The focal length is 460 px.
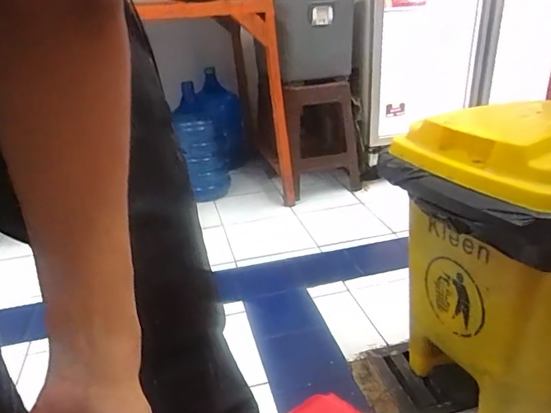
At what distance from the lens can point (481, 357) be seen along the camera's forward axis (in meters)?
0.816

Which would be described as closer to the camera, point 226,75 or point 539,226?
point 539,226

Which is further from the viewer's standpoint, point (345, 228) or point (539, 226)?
point (345, 228)

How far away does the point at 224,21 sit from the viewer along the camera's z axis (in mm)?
2443

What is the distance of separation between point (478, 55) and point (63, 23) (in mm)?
2081

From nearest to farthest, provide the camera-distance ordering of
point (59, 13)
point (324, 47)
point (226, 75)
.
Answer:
point (59, 13) < point (324, 47) < point (226, 75)

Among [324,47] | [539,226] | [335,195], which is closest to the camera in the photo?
[539,226]

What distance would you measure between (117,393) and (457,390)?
2.824ft

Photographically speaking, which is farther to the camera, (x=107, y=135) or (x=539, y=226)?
(x=539, y=226)

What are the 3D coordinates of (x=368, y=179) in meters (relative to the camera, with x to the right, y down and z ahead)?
(0.425, -0.115, 2.114)

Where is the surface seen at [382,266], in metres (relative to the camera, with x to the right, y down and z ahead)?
(0.343, 0.195, 1.455)

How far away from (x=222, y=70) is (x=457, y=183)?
192.8 cm

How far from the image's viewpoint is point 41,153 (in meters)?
0.309

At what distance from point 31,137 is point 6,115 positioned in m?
0.018

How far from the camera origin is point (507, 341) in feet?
2.438

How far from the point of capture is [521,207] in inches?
24.58

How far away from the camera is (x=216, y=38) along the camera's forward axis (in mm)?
2434

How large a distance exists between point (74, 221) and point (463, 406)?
0.909 meters

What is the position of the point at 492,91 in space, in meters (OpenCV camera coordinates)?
(0.936, -0.486, 2.011)

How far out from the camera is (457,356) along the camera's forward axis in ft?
2.875

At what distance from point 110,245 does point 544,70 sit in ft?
6.167

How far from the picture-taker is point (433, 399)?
982 mm

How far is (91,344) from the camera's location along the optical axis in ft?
0.991
